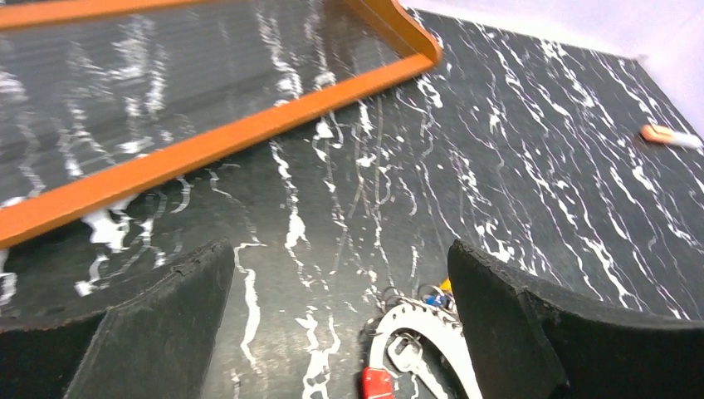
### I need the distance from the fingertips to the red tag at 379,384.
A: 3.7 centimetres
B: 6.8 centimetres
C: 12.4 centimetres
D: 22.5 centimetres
C

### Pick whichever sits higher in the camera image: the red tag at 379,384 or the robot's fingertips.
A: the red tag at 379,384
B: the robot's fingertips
B

